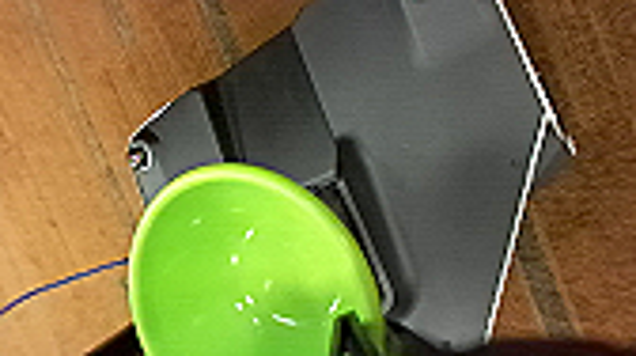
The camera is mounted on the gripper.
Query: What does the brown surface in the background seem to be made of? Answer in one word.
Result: Wood
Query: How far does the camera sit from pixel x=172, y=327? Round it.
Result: Depth: 6 inches.
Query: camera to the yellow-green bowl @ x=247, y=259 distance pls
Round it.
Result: It's about 6 inches away.
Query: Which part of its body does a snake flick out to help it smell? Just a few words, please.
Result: Its forked tongue
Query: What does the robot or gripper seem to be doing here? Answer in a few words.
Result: Handling a bowl
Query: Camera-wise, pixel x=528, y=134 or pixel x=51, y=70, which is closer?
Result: The closer one is pixel x=528, y=134.
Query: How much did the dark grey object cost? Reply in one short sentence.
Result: I can't tell its price from a photo.
